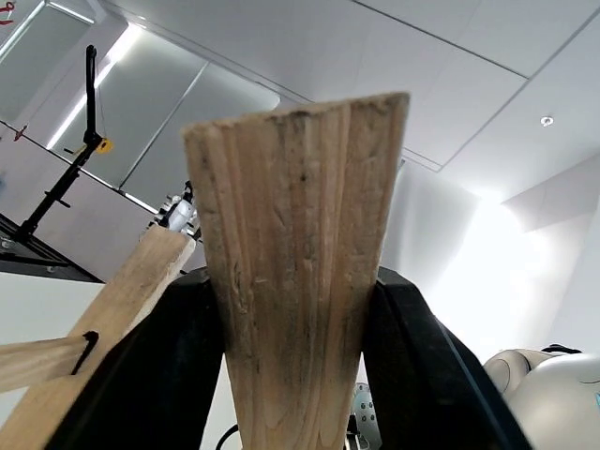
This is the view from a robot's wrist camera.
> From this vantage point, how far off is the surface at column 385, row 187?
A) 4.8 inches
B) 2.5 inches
B)
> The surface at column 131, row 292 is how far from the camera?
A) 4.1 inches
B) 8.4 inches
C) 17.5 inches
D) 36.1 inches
B)
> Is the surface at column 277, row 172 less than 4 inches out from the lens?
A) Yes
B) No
A)
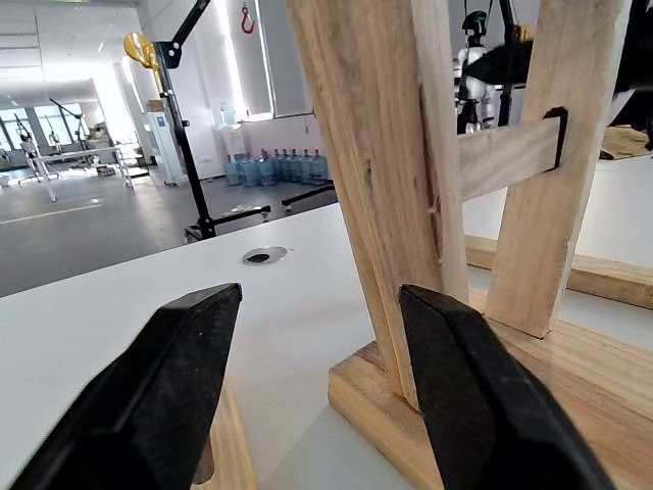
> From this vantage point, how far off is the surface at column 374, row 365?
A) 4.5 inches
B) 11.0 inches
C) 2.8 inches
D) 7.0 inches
D)
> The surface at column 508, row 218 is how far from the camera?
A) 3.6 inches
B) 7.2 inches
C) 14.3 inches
B)
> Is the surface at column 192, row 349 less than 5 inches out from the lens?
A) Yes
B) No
A)
